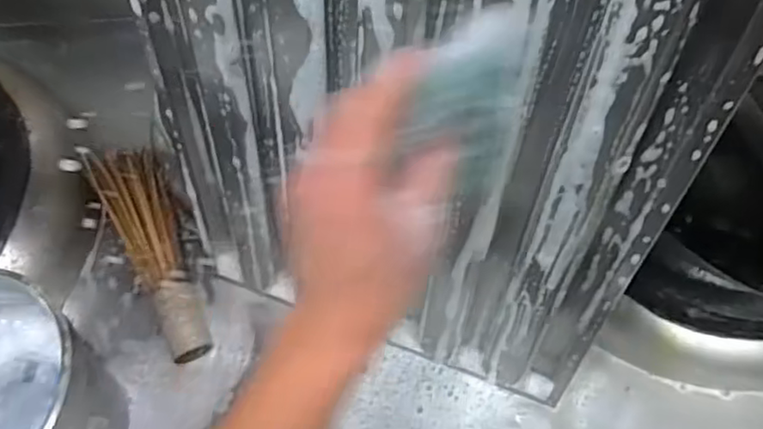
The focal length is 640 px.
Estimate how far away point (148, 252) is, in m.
0.767
